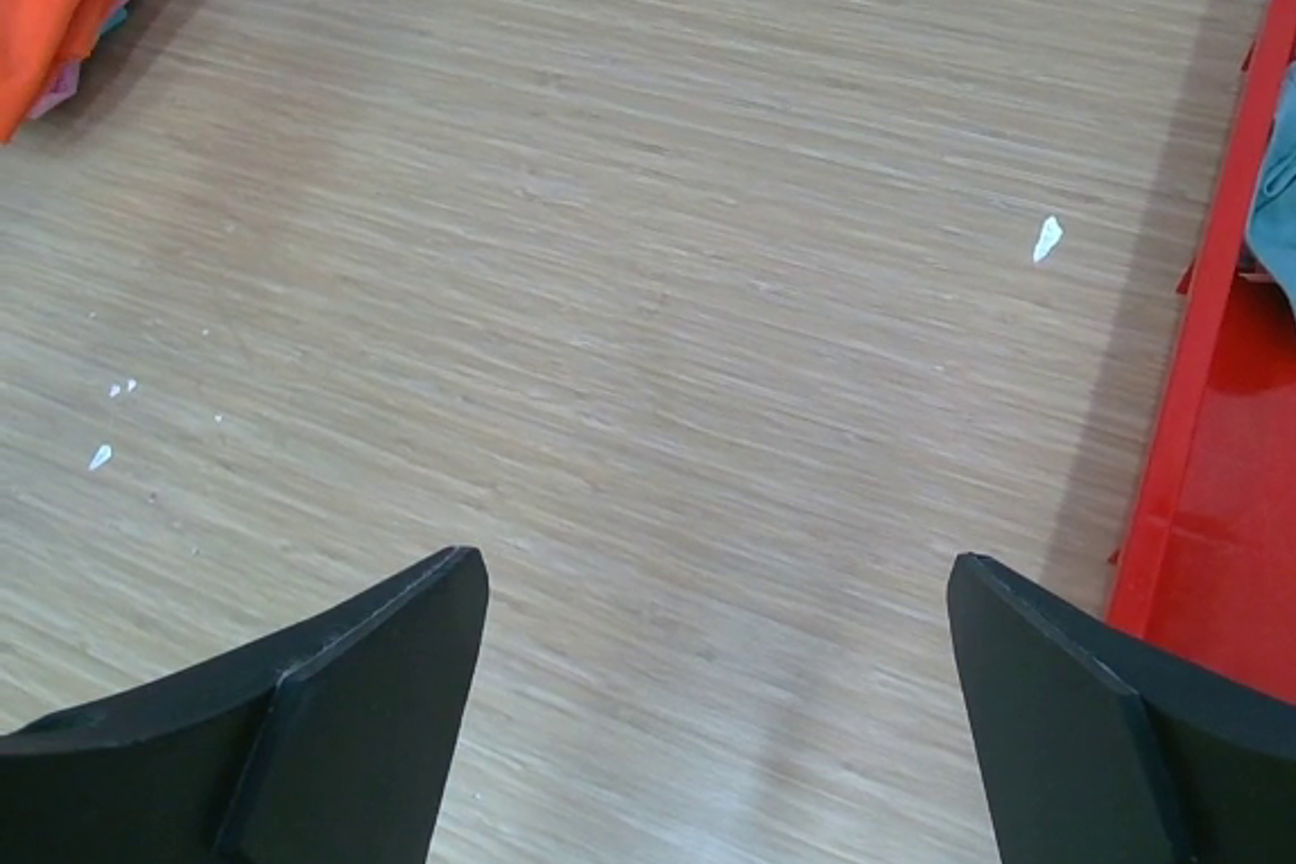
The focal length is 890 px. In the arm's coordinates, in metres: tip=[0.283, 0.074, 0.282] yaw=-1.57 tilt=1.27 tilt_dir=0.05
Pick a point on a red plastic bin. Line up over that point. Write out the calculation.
Red plastic bin: pixel (1267, 510)
Going straight down, the gripper lands at: (800, 734)
Gap right in the image ~ 0.215 m
Gap up in the image ~ 0.096 m
Image right, in the arm's axes = (cos(yaw), sin(yaw)) = (cos(-1.57), sin(-1.57)) = (0.001, -1.000)
Image up, in the arm's axes = (-sin(yaw), cos(yaw)) = (1.000, 0.001)
Move = gap right * image right + gap up * image up = 0.215 * (0.001, -1.000) + 0.096 * (1.000, 0.001) = (0.096, -0.215) m
New position = tip + move = (0.283, 0.074) + (0.096, -0.215) = (0.379, -0.141) m
Distance to move = sqrt(0.096**2 + (-0.215)**2) = 0.235 m
Lined up before moving (within 0.02 m)? 0.235 >= 0.02, so no
